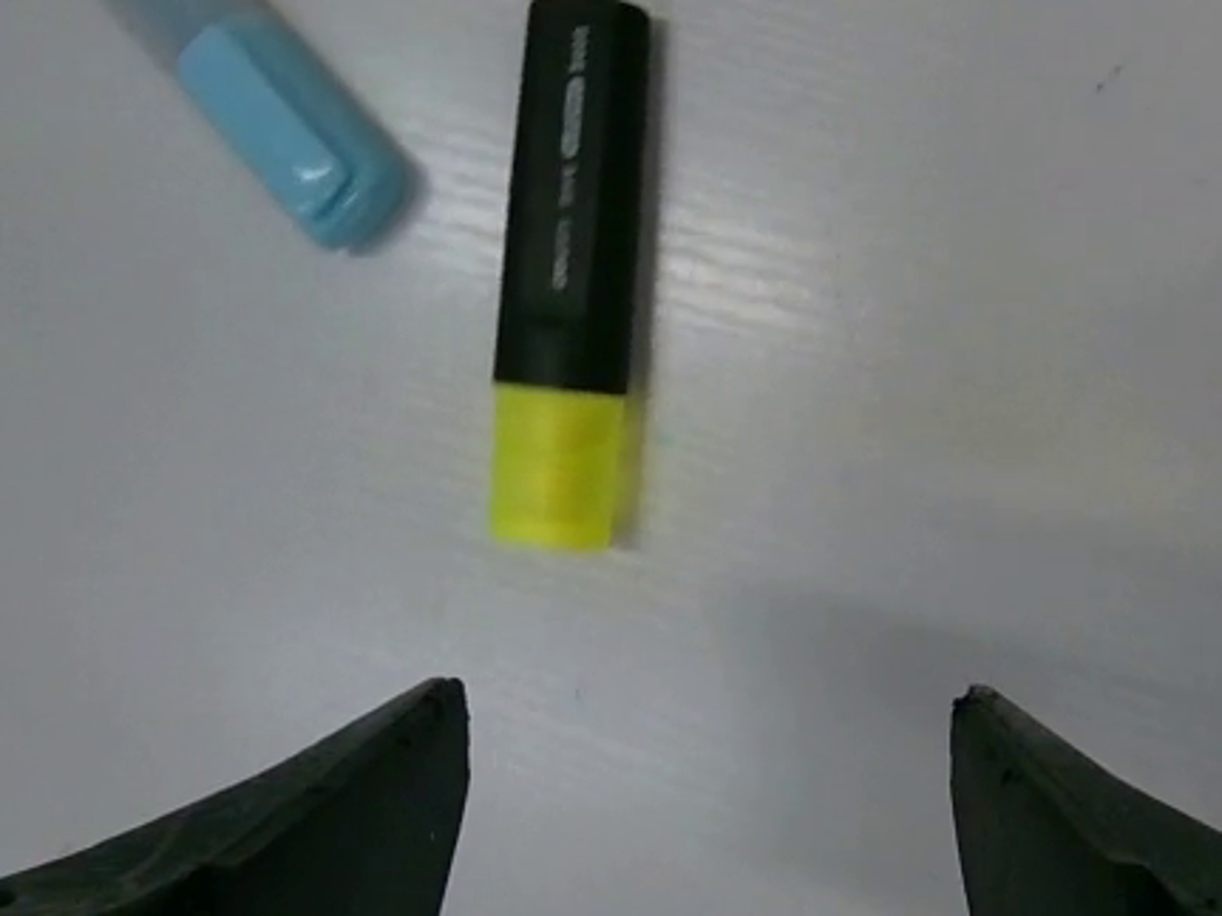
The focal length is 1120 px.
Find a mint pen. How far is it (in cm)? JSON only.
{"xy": [284, 114], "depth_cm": 21.5}
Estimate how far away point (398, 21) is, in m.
0.223
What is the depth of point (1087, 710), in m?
0.223
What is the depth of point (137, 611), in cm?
26.3
